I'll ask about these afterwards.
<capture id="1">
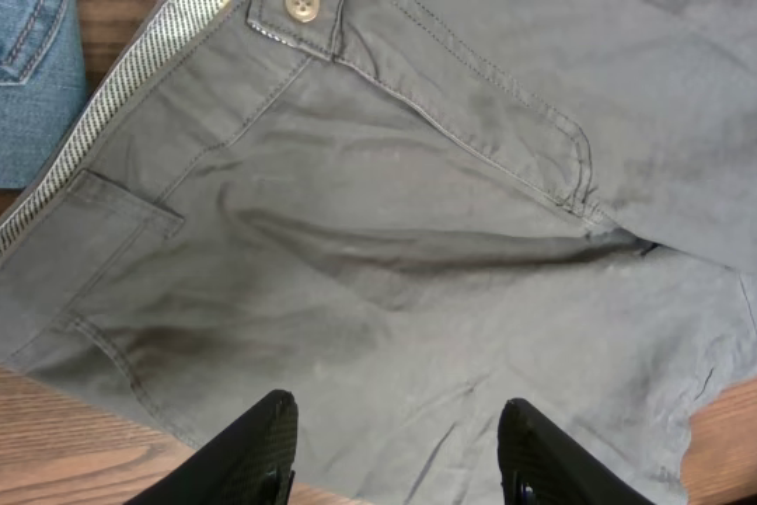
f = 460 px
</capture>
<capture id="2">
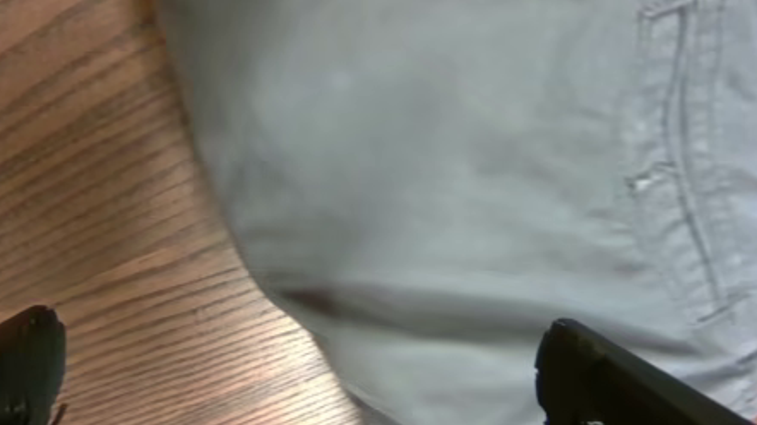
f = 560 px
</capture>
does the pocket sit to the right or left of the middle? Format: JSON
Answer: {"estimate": "right"}
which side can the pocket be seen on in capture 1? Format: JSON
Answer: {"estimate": "left"}
